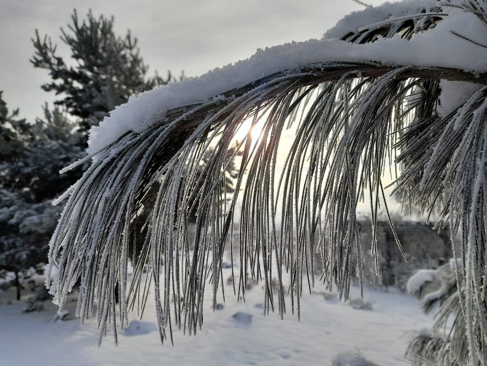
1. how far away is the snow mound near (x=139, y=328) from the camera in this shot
4.42 metres
